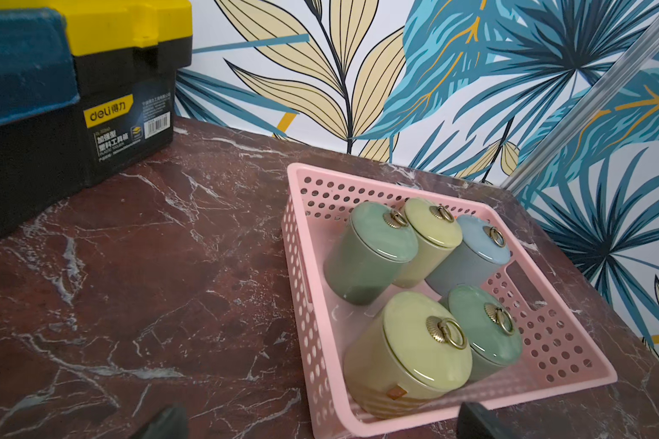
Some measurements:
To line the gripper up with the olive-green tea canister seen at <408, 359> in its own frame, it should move 0.064 meters to the right and 0.072 meters down.
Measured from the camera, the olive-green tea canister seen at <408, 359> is 0.210 meters away.
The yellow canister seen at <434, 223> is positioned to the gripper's right.
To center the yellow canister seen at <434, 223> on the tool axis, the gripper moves 0.131 meters to the right and 0.033 meters down.
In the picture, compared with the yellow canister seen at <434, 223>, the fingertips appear lower.
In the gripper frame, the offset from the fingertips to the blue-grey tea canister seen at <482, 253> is 0.196 meters to the right, 0.069 meters down and 0.248 meters forward.
